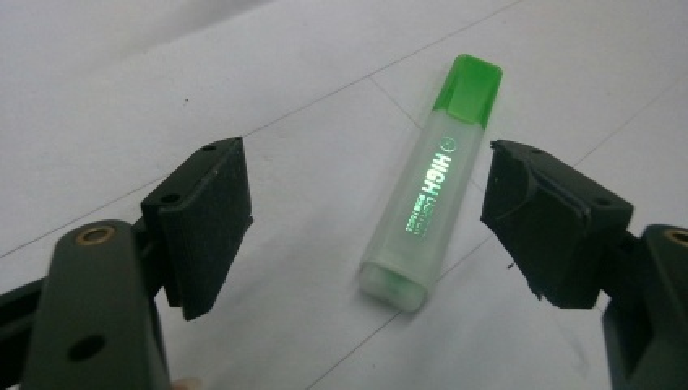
Input: What distance is the green highlighter from the camera at in inches? Format: JSON
Output: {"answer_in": 5.2}
Input: How wide does the green highlighter measure in inches? Format: JSON
Output: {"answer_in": 1.0}
